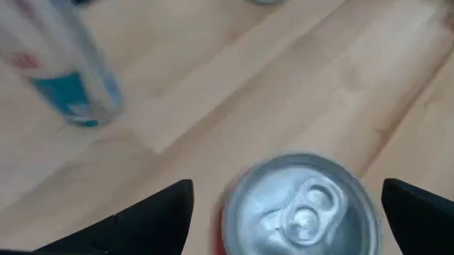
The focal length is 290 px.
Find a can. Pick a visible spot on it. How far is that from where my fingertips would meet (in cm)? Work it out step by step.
Where the fingertips would meet: at (292, 189), depth ~ 10.9 cm
Can: at (33, 31), depth ~ 16.0 cm
Forward = object depth - fingertip depth = 16.0 - 10.9 = 5.1 cm
Right of the fingertips ~ -13.9 cm
Down from the fingertips ~ -7.9 cm
Total distance = sqrt(forward**2 + right**2 + down**2) = sqrt(5.1**2 + (-13.9)**2 + (-7.9)**2) = 16.8 cm
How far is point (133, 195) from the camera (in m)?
0.220
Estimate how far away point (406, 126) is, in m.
0.276
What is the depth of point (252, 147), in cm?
24.9
